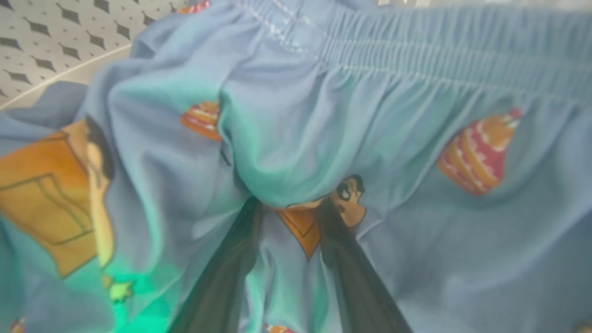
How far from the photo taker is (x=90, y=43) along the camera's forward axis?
0.10 m

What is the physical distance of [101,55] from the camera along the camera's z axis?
108 mm

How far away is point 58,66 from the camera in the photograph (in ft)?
0.34

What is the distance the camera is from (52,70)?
0.334 feet

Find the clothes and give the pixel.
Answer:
(393, 152)

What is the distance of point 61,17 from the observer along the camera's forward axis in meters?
0.08

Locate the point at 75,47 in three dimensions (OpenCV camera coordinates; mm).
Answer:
(-98, -59, 98)

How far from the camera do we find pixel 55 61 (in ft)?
0.33

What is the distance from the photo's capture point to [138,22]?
0.337 feet

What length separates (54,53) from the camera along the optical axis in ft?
0.32
